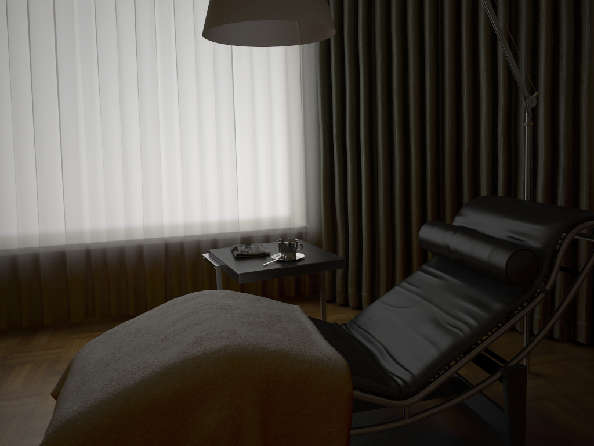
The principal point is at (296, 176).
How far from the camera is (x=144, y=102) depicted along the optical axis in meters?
2.99

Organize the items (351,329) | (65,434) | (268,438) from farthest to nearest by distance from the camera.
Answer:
1. (351,329)
2. (268,438)
3. (65,434)

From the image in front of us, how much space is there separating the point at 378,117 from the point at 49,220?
198 centimetres

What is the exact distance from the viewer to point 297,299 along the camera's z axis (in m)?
3.36

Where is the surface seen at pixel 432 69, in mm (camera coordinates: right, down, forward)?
(748, -589, 2828)

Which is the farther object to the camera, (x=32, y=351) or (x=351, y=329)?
(x=32, y=351)

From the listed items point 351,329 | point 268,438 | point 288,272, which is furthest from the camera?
point 288,272

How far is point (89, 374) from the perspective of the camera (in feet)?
4.88

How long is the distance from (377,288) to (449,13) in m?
1.63

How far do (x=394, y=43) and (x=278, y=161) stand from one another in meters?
1.00

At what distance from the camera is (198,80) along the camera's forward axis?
306cm

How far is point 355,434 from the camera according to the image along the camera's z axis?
147 cm

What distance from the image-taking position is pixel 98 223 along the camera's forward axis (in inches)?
118

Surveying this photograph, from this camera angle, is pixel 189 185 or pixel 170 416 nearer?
pixel 170 416

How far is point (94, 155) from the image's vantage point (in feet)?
9.69

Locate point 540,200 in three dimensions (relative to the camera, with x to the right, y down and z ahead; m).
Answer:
(1.23, 0.12, 2.58)

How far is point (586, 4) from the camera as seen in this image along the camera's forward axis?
2434mm

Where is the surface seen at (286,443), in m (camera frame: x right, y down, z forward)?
(-0.03, 0.72, 1.39)

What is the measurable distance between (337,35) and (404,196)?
104 centimetres

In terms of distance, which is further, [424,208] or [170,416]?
[424,208]

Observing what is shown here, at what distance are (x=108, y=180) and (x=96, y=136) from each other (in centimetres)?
26

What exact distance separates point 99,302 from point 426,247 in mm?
1982

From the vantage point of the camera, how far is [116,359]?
1.51 metres
